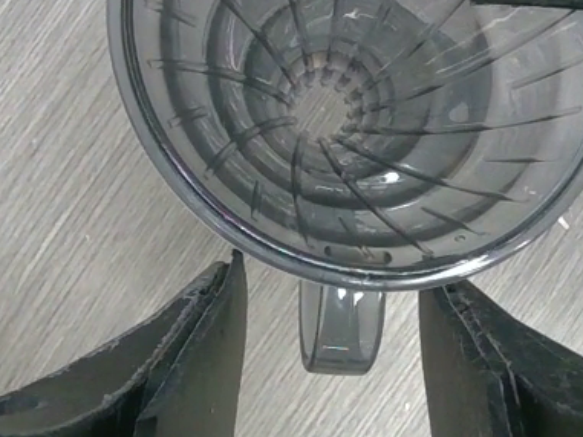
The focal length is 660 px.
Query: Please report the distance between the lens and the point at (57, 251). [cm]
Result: 30.5 centimeters
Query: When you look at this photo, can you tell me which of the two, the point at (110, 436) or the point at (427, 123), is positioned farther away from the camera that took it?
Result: the point at (427, 123)
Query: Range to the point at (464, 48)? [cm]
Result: 15.9 centimeters
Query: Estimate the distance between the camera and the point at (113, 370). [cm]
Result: 8.8 centimeters
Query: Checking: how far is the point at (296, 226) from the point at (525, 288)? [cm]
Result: 19.7 centimeters
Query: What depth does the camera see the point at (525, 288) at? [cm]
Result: 30.0 centimeters
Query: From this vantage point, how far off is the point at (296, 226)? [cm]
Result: 13.9 centimeters
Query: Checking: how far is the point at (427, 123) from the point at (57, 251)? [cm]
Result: 19.9 centimeters
